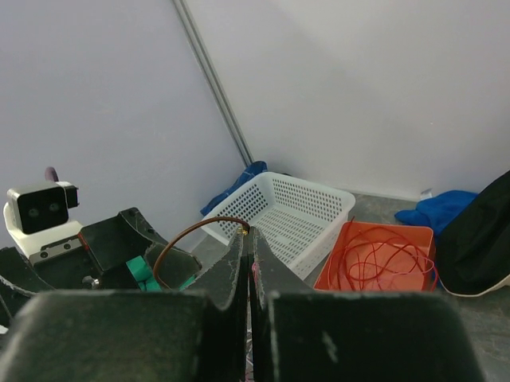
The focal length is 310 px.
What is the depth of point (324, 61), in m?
0.716
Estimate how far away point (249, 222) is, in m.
0.924
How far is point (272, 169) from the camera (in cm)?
109.8
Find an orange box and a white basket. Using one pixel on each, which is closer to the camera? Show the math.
Orange box: pixel (372, 256), depth ≈ 66.8 cm
White basket: pixel (300, 215), depth ≈ 86.6 cm
Compare the depths: 66.8 < 86.6
Closer to the camera: orange box
